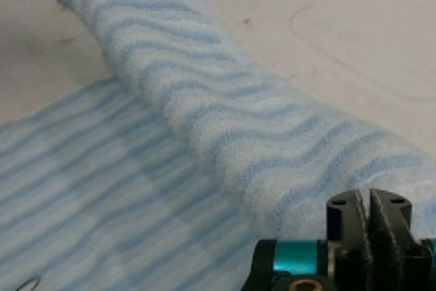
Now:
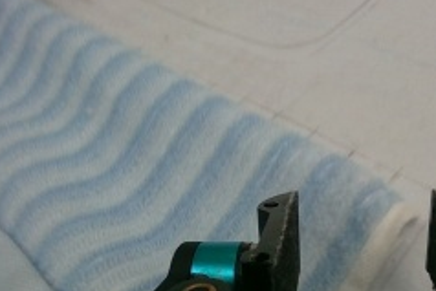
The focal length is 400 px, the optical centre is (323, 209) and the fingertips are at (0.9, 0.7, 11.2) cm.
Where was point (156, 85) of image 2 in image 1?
[311, 112]
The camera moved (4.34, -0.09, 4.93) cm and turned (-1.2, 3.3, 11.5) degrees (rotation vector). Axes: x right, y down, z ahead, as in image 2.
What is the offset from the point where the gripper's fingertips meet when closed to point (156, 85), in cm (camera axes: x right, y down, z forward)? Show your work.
In image 1: (311, 112)
Lens distortion: small
With the camera's turn undone = (311, 112) rotated by (1.2, -3.3, -11.5) degrees = (268, 109)
Disparity in x = 268 - 156 = 112 px
Pixels from centre = 268 - 323 = -55 px
Depth = (focal length * move right - pixels from centre * move ahead) / disparity = (400 * 4.34 - (-55) * 4.93) / 112 = (1736 - (-271.15)) / 112 = 2007.15 / 112 = 17.9 cm
Right of the camera = (x - centre x) * depth / focal length = (156 - 323) * 17.9 / 400 = -7.5 cm
Down from the camera = (y - centre y) * depth / focal length = (85 - 209) * 17.9 / 400 = -5.5 cm
Offset = (right, down, depth) - fingertips = (-7.5, -5.5, 17.9) - (0.9, 0.7, 11.2) = (-8.4, -6.2, 6.7) cm
Between the fingers? no
